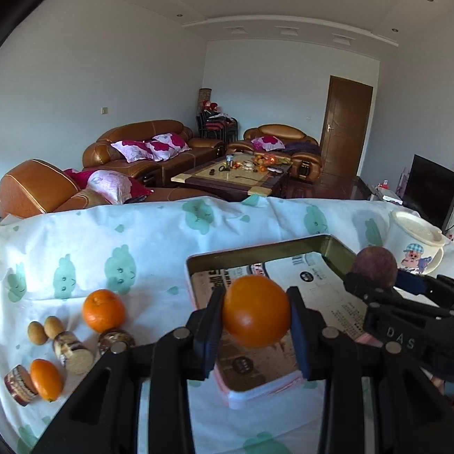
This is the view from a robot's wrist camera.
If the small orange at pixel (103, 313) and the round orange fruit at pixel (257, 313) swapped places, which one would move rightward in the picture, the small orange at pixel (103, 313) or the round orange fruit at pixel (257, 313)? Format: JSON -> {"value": "the small orange"}
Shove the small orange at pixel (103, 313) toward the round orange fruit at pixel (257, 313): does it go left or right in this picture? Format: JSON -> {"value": "right"}
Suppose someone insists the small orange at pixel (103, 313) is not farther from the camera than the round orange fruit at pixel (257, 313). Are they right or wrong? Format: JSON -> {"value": "wrong"}
